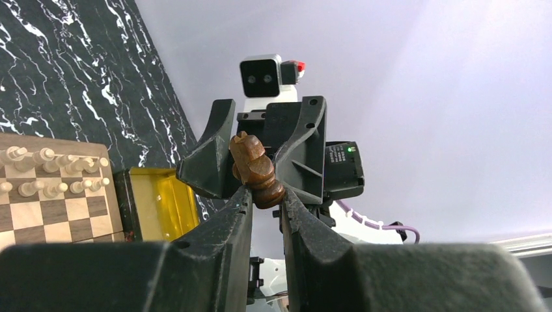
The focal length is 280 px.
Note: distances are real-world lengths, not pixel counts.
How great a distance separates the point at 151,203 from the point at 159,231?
0.06m

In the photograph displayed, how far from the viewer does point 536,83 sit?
0.63 m

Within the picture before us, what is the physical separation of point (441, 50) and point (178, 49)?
643mm

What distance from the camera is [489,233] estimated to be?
76.7cm

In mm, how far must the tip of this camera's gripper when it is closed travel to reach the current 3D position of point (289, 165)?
55

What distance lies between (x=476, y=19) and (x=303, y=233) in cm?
76.1

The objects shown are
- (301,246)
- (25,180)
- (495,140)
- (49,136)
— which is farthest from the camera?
(495,140)

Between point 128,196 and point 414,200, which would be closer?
point 128,196

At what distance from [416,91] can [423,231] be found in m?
0.39

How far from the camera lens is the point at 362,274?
31 mm

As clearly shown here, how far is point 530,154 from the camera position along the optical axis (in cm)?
68.2

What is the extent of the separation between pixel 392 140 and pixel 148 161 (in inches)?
23.14

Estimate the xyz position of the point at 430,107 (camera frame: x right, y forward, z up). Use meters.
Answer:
(0.392, 0.685, 0.125)

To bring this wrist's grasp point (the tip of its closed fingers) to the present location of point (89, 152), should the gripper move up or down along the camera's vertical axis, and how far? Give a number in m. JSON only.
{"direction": "up", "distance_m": 0.027}

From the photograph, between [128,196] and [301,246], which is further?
[128,196]

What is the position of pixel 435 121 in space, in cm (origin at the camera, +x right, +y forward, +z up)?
(40.9, 69.4, 9.1)

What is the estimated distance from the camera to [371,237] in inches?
17.56

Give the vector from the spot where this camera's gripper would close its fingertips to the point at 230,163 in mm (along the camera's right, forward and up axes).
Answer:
(-36, 116, 13)

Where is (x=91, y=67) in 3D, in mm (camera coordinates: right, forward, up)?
(-325, 505, 166)

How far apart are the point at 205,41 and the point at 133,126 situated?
0.30 metres

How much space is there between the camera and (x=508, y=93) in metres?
0.65

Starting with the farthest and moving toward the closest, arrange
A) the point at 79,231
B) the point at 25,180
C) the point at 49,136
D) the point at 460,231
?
the point at 460,231
the point at 49,136
the point at 79,231
the point at 25,180

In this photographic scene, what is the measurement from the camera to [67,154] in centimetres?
38.9

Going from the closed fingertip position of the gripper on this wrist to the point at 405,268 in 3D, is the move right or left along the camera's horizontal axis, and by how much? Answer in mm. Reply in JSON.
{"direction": "right", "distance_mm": 17}

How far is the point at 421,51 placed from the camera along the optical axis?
64.7 centimetres

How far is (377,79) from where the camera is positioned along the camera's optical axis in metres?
0.68

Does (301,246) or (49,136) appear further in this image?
(49,136)
